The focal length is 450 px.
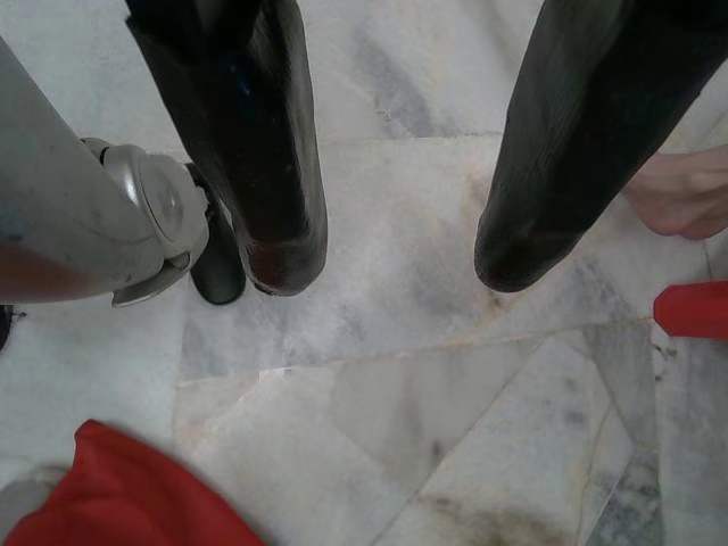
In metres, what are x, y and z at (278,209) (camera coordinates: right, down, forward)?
(-0.013, -0.010, 0.067)

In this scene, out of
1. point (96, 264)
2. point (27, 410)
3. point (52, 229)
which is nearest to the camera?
point (52, 229)

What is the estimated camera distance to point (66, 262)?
18.9 centimetres

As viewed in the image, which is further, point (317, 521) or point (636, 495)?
point (636, 495)

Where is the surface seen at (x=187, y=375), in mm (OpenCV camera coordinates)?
(-236, 131, 591)

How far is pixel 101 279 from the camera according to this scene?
219 mm

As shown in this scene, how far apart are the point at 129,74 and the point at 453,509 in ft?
2.47

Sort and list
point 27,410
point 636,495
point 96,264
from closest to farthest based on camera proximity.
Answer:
point 96,264, point 27,410, point 636,495

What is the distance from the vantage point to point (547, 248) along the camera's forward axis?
8.0 cm

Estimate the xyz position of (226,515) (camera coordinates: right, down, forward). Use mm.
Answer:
(-174, 299, 559)

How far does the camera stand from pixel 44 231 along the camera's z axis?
170mm

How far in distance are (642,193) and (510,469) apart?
0.42 meters

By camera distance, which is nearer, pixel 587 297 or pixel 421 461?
pixel 421 461

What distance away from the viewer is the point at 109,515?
0.46 metres

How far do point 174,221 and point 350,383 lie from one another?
39.2 centimetres

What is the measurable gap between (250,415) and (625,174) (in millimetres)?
604

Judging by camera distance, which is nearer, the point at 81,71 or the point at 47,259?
the point at 47,259

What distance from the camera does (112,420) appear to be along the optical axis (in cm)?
57.2

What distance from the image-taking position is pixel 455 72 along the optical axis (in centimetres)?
69.2

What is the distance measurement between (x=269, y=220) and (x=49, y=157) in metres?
0.15

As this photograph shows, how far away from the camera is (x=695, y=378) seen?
0.73 metres

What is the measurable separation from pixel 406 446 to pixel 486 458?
12.2 centimetres

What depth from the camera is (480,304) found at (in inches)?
26.34
